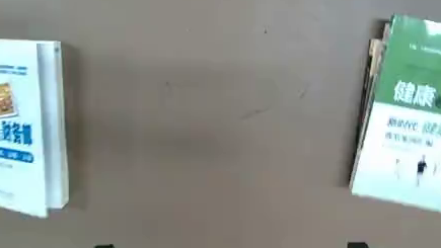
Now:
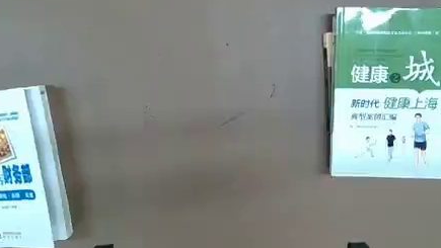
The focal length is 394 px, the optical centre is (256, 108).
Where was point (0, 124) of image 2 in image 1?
[5, 76]
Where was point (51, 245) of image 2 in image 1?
[43, 213]
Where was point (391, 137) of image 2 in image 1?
[423, 164]
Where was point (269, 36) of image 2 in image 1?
[311, 32]
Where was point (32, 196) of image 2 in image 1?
[30, 160]
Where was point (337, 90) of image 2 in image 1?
[375, 104]
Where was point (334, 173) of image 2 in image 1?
[354, 190]
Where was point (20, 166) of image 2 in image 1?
[21, 125]
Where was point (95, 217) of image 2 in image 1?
[93, 189]
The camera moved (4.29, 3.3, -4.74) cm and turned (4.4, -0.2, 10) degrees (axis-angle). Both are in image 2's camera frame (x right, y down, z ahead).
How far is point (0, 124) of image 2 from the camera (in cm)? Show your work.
Match in image 1: (5, 76)
Lens distortion: small
Without the rotation = (5, 76) rotated by (-4.4, 0.2, -10) degrees = (8, 150)
Shift in y = 150 − 124 = 26 px
Pixels from centre = 150 − 108 = 42 px
Depth = (focal length × move down − pixels from centre × move ahead) / shift = (394 × 3.3 − 42 × (-4.74)) / 26 = (1300.2 − (-199.08)) / 26 = 1499.28 / 26 = 57.7 cm
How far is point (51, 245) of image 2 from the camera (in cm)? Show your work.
Match in image 1: (43, 213)
Lens distortion: small
Without the rotation = (43, 213) rotated by (-4.4, 0.2, -10) degrees = (64, 282)
Shift in y = 282 − 245 = 37 px
Pixels from centre = 282 − 108 = 174 px
Depth = (focal length × move down − pixels from centre × move ahead) / shift = (394 × 3.3 − 174 × (-4.74)) / 37 = (1300.2 − (-824.76)) / 37 = 2124.96 / 37 = 57.4 cm
